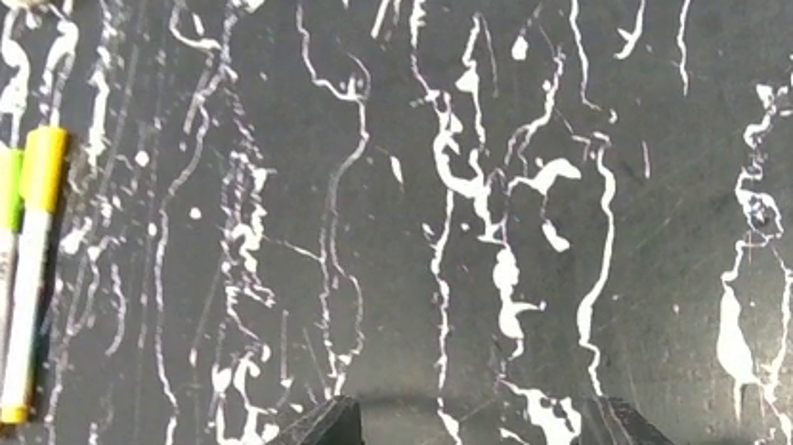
<question>Would the left arm have the shorter reach to the yellow pen cap at (46, 142), if arms stood at the photo's left and right edges?</question>
<answer>Yes</answer>
<question>Someone sees this photo reflected in a mirror. Which half, left or right, should they look at to find the yellow pen cap at (46, 142)?</question>
<answer>Right</answer>
